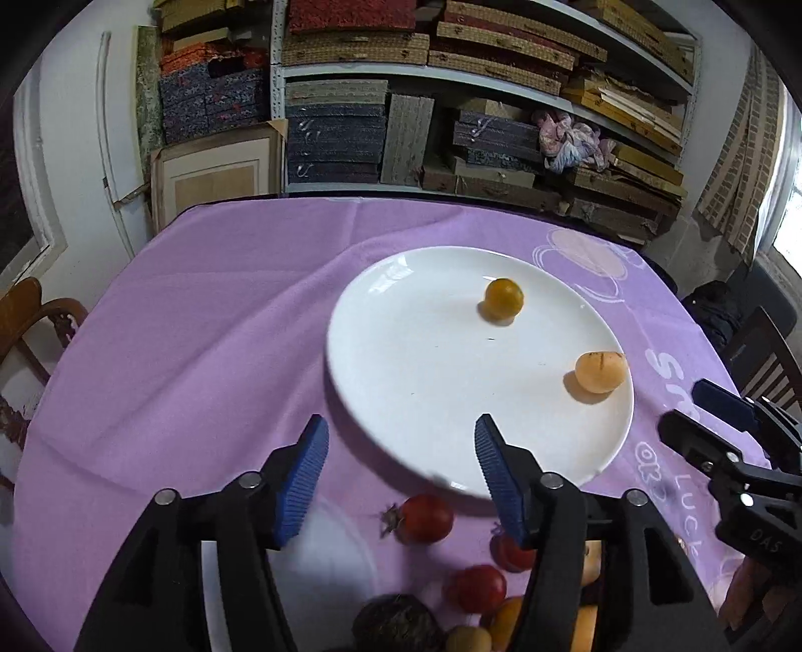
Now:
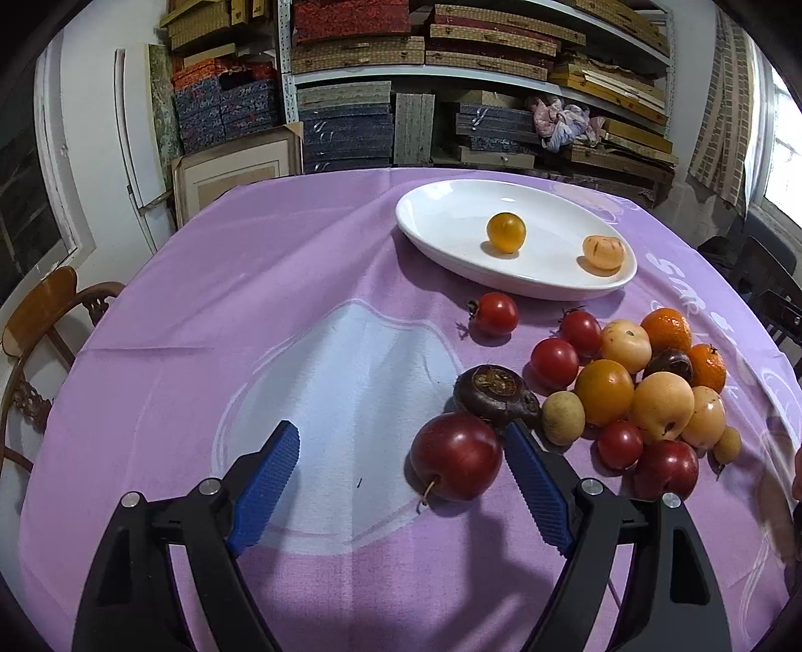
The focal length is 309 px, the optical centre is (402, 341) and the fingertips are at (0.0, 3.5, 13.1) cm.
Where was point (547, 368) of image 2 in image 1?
[468, 597]
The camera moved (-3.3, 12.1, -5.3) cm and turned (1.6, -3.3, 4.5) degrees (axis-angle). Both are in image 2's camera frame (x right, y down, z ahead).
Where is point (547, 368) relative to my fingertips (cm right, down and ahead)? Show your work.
In image 1: (468, 597)
Lens distortion: too large to triangulate
Depth ≈ 16.6 cm
Right of the camera ≈ 8.5 cm
Down from the camera ≈ 1.6 cm
Offset = (right, down, depth) - fingertips = (8.5, 1.6, 16.6) - (0.0, 3.5, 13.1) = (8.5, -1.9, 3.5) cm
Between the fingers? no
